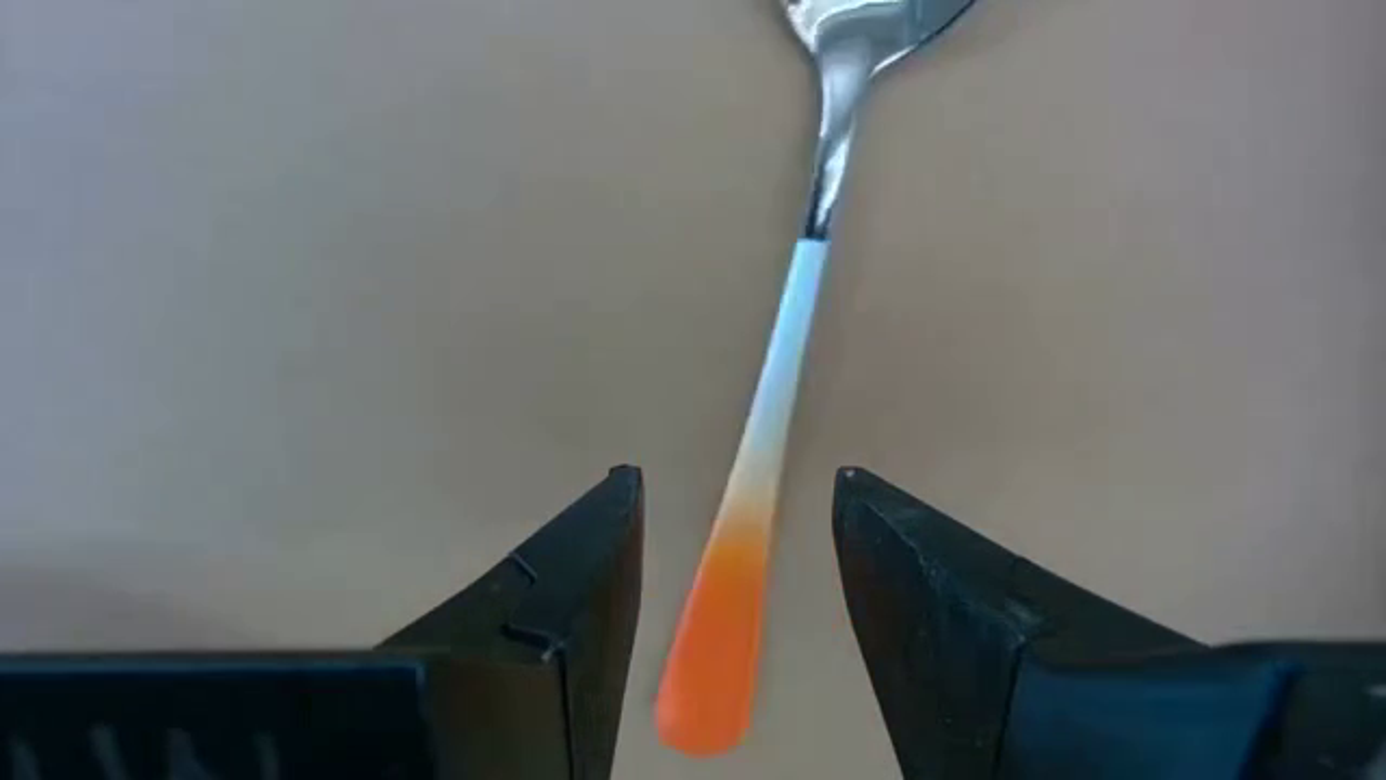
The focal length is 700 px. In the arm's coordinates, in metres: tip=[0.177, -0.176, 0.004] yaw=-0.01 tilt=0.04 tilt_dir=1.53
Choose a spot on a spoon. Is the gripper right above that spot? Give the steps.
Spoon: at (785, 412)
Spot straight below the gripper: (746, 448)
Offset right in the picture ~ 0.008 m
Offset up in the picture ~ 0.007 m
Picture right, in the arm's axes = (cos(yaw), sin(yaw)) = (cos(-0.01), sin(-0.01)) = (1.000, -0.010)
Picture up, in the arm's axes = (-sin(yaw), cos(yaw)) = (0.010, 1.000)
Move = offset right * picture right + offset up * picture up = 0.008 * (1.000, -0.010) + 0.007 * (0.010, 1.000) = (0.008, 0.007) m
New position = tip + move = (0.177, -0.176) + (0.008, 0.007) = (0.185, -0.169) m
Distance to move = sqrt(0.008**2 + 0.007**2) = 0.011 m
Lined up (within 0.02 m)? 0.011 < 0.02, so yes
